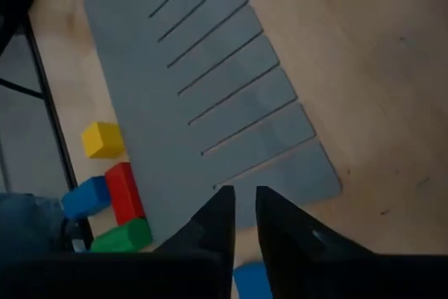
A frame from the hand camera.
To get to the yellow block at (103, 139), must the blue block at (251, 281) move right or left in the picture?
left
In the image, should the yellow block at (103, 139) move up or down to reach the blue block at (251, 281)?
down
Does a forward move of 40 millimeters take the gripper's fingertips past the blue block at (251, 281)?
no
